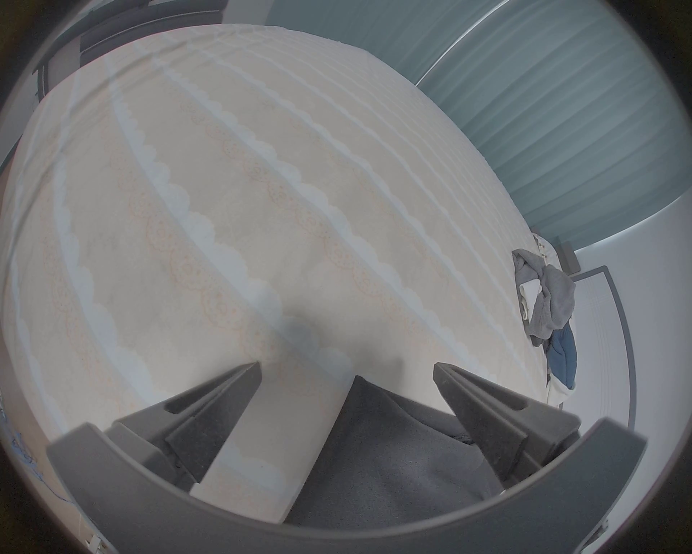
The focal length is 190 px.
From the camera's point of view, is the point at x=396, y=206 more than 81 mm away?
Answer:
Yep
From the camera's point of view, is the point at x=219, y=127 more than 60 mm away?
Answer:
Yep
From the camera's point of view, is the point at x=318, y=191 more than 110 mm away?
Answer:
Yep
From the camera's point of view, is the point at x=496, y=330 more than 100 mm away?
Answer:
Yep
